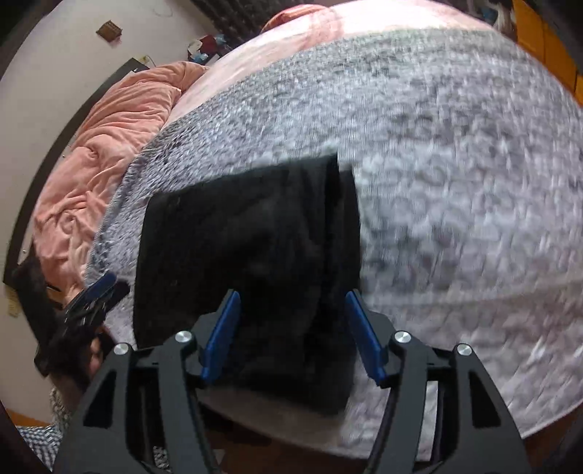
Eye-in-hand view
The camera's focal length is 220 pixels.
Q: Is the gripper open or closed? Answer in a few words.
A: It is open.
Q: What's the z-distance of the pants @ [247, 247] from the camera? Tell me briefly.
A: The camera is 16.9 centimeters from the pants @ [247, 247].
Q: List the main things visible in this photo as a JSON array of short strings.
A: ["dark folded garment", "bed with grey and white patterned cover", "pink or peach fabric", "black gripper fingers with blue pads", "pale wall"]
Q: Estimate the real-world distance between the spot at pixel [292, 68] and the spot at pixel [419, 227]. Tell me briefly.
A: Looks like 48.3 centimeters.
Q: Estimate the true distance between the spot at pixel [351, 80] and the pants @ [247, 247]. Tell me briefly.
A: Around 34.3 centimeters.
Q: Tell me the distance from the viewpoint to the spot at pixel [116, 198]. Tell me briefly.
A: Estimated at 61.1 centimeters.
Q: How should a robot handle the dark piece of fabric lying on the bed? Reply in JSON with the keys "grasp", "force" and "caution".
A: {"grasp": "pinch an edge or a raised fold of the fabric", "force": "light but firm enough that the cloth doesn't slip", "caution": "lift slowly and avoid catching the bedding underneath"}
